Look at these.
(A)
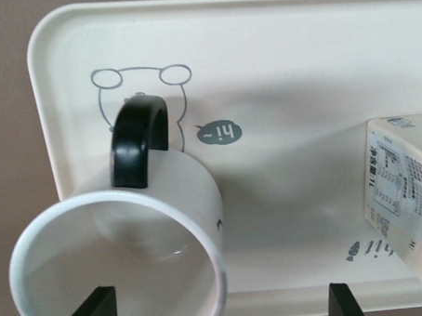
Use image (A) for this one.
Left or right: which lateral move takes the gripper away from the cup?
Right.
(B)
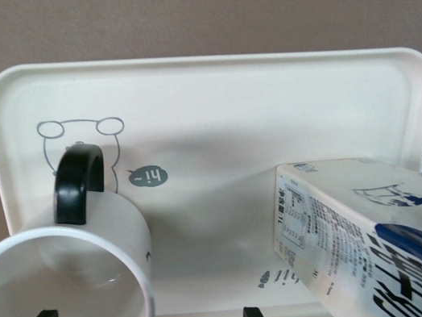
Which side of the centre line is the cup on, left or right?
Left.
